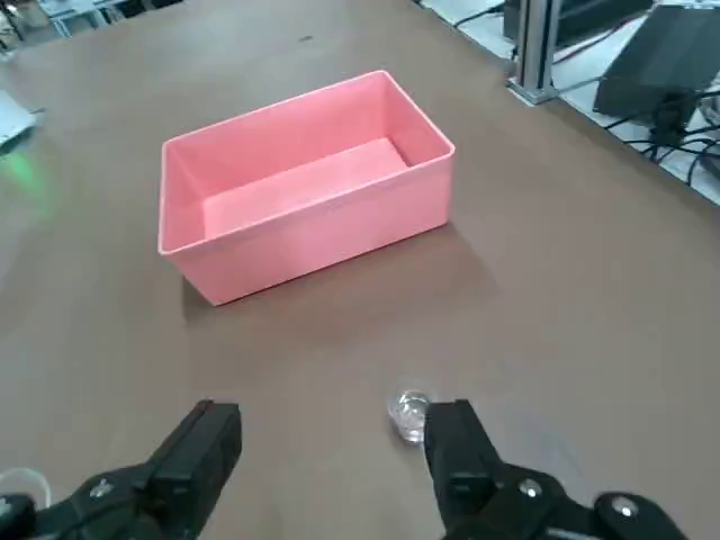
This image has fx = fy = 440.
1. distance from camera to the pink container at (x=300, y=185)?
63.3cm
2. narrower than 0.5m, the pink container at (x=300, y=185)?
yes
